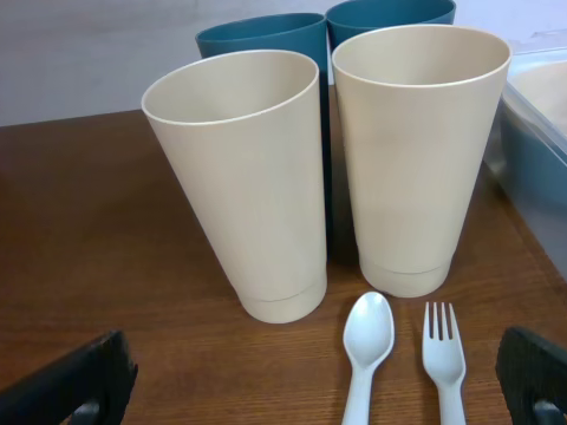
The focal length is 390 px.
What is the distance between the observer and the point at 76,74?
610mm

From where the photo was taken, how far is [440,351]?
235 millimetres

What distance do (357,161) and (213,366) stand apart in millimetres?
167

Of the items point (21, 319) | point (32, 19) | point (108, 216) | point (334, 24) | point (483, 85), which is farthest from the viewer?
point (32, 19)

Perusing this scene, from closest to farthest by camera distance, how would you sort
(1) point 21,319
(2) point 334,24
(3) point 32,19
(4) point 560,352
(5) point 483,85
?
1. (4) point 560,352
2. (5) point 483,85
3. (2) point 334,24
4. (1) point 21,319
5. (3) point 32,19

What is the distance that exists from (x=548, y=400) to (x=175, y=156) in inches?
6.67

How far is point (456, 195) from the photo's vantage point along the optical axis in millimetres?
212

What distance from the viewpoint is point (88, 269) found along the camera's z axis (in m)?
0.36

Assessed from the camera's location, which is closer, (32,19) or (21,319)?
(21,319)

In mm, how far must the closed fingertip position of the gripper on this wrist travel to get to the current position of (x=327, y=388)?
161

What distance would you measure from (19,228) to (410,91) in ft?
1.42

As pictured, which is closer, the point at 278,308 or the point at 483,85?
the point at 483,85

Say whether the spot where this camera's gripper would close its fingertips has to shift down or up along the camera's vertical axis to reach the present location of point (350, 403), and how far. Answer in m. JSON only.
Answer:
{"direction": "down", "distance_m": 0.076}

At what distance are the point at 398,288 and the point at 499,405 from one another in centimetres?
9.3

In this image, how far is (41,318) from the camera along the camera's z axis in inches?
12.83

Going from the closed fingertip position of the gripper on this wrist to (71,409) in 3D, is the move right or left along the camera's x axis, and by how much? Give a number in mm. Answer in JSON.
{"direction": "left", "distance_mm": 49}

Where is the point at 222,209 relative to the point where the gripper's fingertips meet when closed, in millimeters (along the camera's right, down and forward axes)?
(-39, -35, 107)

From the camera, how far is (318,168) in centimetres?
21.3

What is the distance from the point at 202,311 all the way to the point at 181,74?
0.568 ft

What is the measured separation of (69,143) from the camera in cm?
57.6

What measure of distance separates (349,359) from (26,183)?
0.46 m

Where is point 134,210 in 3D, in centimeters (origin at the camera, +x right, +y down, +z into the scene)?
(-15.6, -0.2, 42.0)

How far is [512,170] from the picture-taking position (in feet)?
1.00

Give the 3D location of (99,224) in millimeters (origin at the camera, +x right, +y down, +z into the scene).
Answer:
(-187, 13, 412)

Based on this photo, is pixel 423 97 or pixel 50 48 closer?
pixel 423 97

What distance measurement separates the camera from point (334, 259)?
31.7 cm

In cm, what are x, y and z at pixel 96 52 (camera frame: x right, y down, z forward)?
(-27.3, -23.5, 58.8)
